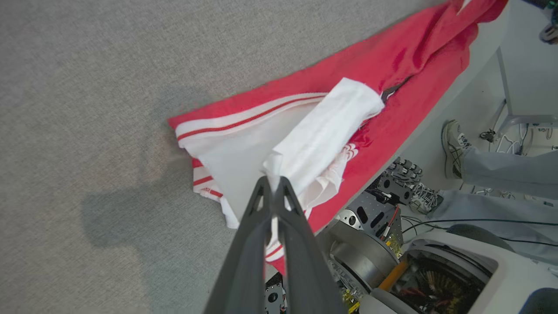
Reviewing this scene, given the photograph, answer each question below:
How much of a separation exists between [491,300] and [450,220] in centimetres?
39.9

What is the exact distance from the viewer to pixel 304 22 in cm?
22.1

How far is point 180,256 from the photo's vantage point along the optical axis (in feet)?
0.630

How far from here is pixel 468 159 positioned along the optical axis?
61.9cm

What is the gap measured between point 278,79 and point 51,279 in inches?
9.41

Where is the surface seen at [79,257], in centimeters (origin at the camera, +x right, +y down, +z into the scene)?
(-14.8, 6.7, 15.1)

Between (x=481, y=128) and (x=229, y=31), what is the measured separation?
0.936 metres

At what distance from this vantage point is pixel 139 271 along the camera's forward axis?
175mm

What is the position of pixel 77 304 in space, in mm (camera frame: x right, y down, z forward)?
(-155, 106, 154)

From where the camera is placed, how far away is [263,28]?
200mm

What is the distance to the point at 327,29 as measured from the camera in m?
0.239

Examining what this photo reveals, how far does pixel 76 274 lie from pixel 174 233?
7.2cm

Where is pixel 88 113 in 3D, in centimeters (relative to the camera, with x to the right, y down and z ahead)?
(-13.2, -3.8, 14.3)

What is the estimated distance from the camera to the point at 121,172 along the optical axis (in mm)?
158

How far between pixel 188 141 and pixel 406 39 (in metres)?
0.263

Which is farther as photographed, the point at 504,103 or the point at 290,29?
the point at 504,103

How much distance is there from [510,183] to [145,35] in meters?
0.812

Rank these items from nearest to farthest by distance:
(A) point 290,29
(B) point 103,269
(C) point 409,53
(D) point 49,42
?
1. (D) point 49,42
2. (B) point 103,269
3. (A) point 290,29
4. (C) point 409,53

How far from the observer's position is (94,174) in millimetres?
149

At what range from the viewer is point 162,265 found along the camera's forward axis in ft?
0.608

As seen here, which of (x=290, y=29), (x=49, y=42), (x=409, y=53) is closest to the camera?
(x=49, y=42)

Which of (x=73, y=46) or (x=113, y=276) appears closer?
(x=73, y=46)

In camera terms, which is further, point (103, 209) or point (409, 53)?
point (409, 53)
